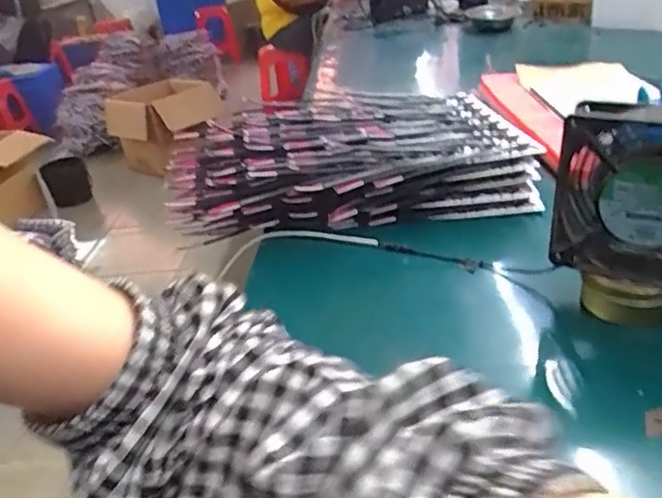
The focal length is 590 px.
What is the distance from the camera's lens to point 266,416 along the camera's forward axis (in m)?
0.246

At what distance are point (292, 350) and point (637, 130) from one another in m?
0.278

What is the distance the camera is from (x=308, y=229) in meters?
0.589

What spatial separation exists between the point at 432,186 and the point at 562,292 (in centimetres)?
17.8

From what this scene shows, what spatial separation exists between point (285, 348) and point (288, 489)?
78 millimetres

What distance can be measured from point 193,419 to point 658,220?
1.046ft

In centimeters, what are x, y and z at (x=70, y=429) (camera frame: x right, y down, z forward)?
(-10.9, 7.5, 24.5)

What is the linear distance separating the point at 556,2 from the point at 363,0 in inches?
27.42

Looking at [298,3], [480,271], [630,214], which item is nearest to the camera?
[630,214]

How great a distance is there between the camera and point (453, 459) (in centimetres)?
17.8

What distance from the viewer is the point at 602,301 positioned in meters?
0.437

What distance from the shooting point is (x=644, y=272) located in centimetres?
42.4

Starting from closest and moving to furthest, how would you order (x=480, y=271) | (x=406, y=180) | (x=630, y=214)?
(x=630, y=214) → (x=480, y=271) → (x=406, y=180)

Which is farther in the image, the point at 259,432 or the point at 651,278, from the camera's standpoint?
the point at 651,278

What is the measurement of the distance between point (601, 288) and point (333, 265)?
25.5cm

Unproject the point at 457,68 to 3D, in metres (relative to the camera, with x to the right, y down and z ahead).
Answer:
(0.341, -0.486, 1.582)

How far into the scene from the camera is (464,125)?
2.038 ft

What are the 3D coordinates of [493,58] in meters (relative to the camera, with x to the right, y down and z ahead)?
(0.386, -0.454, 1.398)

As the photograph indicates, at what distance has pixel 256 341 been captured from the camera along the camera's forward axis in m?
0.275

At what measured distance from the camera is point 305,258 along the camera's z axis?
60.8cm

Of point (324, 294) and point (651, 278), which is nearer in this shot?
point (651, 278)

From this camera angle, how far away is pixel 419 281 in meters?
0.552

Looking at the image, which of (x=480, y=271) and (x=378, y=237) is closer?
(x=480, y=271)
